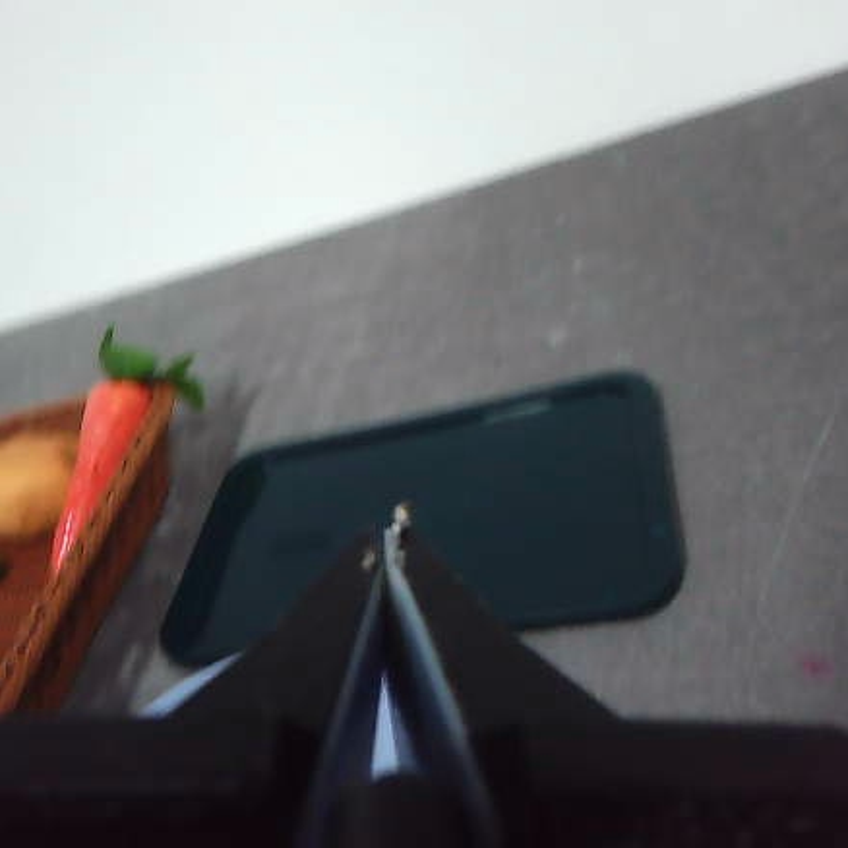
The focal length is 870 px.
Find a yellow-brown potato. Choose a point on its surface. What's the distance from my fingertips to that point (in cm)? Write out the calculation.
Where the fingertips would meet: at (392, 590), depth ~ 12.3 cm
Yellow-brown potato: at (10, 484), depth ~ 52.6 cm
Forward = object depth - fingertip depth = 52.6 - 12.3 = 40.3 cm
Right of the fingertips ~ -22.6 cm
Down from the fingertips ~ 3.3 cm
Distance = sqrt(forward**2 + right**2 + down**2) = sqrt(40.3**2 + (-22.6)**2 + 3.3**2) = 46.3 cm
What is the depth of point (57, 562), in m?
0.48
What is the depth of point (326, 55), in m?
0.71
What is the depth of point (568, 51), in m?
0.69
